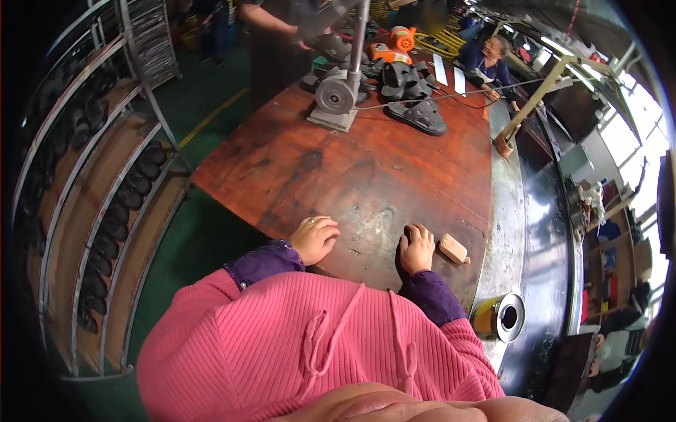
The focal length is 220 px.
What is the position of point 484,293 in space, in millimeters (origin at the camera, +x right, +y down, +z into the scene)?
(429, 269, 524)

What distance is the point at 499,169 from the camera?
789 mm

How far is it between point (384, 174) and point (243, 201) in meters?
0.407

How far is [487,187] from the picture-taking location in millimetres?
714

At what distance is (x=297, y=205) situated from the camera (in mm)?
547

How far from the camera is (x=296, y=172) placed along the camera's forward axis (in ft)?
1.925

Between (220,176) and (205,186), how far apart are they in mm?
52

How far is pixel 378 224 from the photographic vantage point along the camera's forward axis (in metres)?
0.568

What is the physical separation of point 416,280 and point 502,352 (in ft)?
1.507

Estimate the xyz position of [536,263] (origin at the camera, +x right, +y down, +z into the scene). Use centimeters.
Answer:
(85.7, 25.9, 64.9)

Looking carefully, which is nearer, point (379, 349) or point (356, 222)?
point (379, 349)

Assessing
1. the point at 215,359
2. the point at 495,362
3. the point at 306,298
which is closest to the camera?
the point at 215,359

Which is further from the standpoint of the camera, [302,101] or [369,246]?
[302,101]

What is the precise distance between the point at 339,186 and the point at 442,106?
2.322ft

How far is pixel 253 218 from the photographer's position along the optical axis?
500mm

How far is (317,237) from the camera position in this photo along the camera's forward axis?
0.462m

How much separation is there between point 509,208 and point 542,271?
0.372 metres

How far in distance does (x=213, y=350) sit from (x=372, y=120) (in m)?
0.774

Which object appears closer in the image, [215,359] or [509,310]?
[215,359]

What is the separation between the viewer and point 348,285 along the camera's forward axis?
1.058ft

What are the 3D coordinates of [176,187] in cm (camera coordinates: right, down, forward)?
(-99.4, -10.6, 100.2)

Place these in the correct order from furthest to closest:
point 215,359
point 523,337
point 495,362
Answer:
point 523,337
point 495,362
point 215,359

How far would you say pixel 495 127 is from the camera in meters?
0.945
